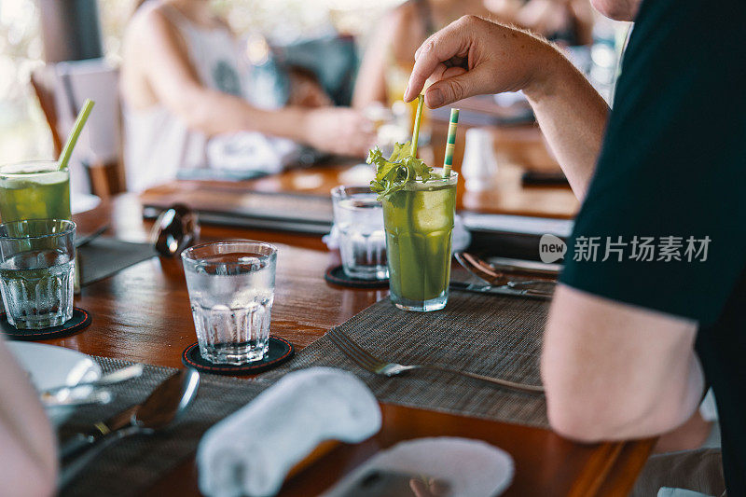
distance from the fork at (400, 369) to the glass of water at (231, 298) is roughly 0.143 metres
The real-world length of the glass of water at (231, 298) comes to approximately 0.096 metres.
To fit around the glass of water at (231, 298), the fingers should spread 0.066 metres.
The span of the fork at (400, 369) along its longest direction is 0.172 metres.
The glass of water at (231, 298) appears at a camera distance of 0.924 metres.
